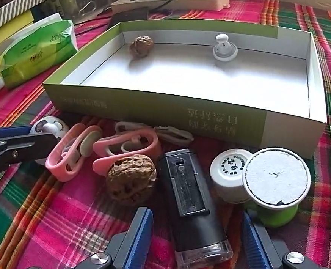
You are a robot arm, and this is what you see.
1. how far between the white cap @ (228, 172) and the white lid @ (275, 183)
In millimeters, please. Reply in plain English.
The distance of the white cap @ (228, 172) from the white lid @ (275, 183) is about 28 mm.
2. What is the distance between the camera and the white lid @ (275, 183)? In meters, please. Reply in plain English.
The white lid @ (275, 183) lies at roughly 0.098 m from the camera.
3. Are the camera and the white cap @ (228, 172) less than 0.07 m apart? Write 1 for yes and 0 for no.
0
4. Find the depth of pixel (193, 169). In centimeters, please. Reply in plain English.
Relative to the camera, pixel (193, 169) sits at a depth of 12.4 cm.
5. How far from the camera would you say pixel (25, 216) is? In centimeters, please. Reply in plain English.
The camera sees pixel (25, 216) at a depth of 14.7 cm.
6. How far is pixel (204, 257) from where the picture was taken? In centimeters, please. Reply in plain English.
Relative to the camera, pixel (204, 257) sits at a depth of 9.2 cm.
